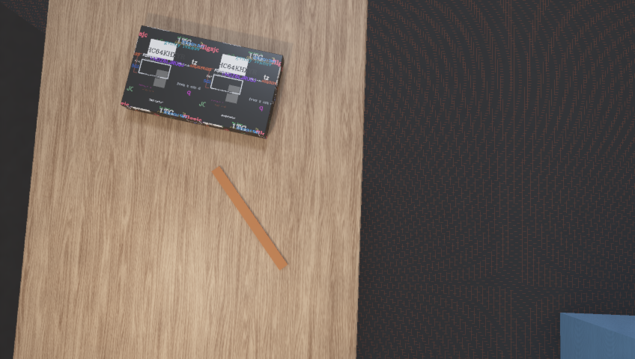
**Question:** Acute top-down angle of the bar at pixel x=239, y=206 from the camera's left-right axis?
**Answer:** About 55°.

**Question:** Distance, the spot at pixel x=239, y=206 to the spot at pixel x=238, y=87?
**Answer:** About 20.7 cm.

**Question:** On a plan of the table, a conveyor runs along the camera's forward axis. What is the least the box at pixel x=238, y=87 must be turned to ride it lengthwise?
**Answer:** About 79°.

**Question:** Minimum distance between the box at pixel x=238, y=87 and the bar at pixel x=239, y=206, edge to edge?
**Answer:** About 6.6 cm.

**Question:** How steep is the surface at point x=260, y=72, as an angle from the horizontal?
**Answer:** About 0°.

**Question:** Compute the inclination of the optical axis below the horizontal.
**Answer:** About 84°.

